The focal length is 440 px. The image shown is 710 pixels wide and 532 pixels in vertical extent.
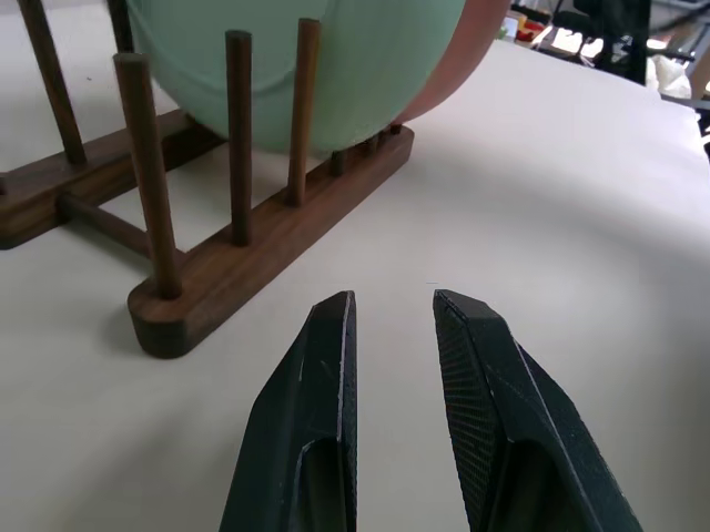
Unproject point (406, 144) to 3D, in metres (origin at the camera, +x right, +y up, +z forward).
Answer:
(0.034, 0.081, 0.289)

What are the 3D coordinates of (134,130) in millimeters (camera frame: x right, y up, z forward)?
(-61, 38, 120)

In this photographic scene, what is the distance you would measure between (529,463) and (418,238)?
0.182 metres

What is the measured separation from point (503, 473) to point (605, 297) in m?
0.196

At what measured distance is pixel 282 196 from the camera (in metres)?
0.216

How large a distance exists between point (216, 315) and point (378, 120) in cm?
11.1

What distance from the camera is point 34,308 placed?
0.527 feet

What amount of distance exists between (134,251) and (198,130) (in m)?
0.102

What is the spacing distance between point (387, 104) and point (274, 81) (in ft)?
0.169

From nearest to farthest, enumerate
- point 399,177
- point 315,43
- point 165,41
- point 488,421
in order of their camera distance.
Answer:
point 488,421, point 315,43, point 165,41, point 399,177

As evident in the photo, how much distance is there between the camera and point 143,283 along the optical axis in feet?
0.520

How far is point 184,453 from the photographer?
13.1cm

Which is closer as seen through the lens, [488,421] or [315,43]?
[488,421]

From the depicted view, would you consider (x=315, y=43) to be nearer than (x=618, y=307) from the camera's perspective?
Yes

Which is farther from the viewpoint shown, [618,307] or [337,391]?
[618,307]

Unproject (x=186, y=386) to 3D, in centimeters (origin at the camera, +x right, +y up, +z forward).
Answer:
(-5.7, -4.1, 14.9)

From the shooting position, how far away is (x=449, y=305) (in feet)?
0.287

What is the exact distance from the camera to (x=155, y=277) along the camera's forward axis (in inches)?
6.00

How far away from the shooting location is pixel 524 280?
0.731ft

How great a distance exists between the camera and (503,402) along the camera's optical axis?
0.064m

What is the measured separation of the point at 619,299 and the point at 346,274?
143mm

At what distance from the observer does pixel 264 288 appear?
0.625ft

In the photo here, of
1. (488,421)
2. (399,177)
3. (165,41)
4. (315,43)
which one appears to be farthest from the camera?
(399,177)
